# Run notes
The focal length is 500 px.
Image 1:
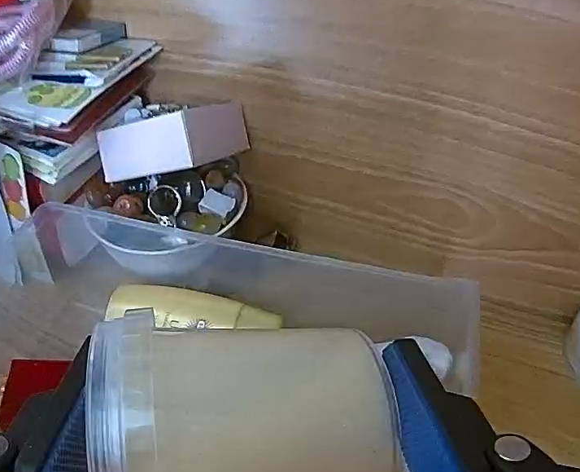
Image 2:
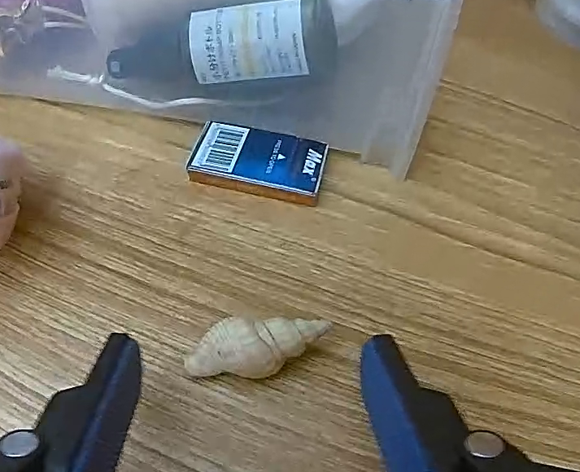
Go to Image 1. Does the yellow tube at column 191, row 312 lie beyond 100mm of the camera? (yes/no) yes
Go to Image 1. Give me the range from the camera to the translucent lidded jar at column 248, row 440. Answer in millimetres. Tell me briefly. Estimated at 93mm.
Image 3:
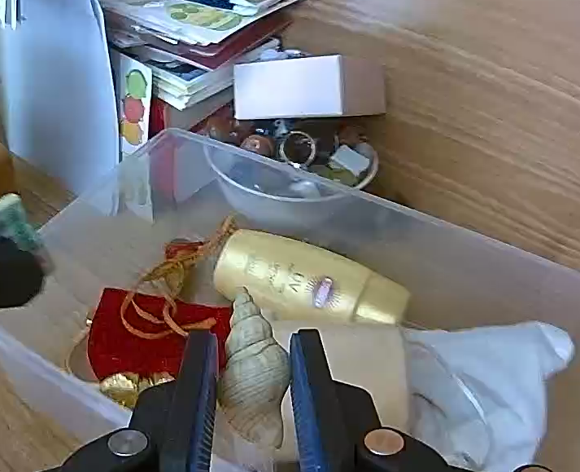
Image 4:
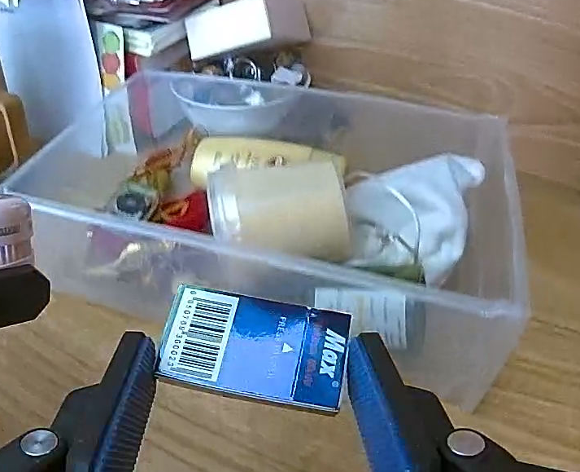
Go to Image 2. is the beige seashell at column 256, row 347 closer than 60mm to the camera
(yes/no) no
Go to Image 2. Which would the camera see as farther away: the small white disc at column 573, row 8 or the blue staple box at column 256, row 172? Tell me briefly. The small white disc, by depth.
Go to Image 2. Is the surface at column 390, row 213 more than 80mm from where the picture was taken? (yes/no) yes
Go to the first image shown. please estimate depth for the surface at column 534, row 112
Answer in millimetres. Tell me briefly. About 262mm.
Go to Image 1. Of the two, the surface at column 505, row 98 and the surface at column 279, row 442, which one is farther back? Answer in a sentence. The surface at column 505, row 98, it's more distant.
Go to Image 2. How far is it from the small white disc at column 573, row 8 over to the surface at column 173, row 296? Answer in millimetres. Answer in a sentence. They're about 299mm apart.
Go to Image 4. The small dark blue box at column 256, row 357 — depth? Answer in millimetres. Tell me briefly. About 121mm.
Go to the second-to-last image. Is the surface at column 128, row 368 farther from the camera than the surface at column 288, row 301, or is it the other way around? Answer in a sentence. The surface at column 288, row 301 is the farther one.
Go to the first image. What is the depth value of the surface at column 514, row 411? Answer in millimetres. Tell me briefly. Somewhere near 274mm.
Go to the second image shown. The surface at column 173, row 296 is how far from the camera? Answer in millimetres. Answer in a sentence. I'd say 150mm.
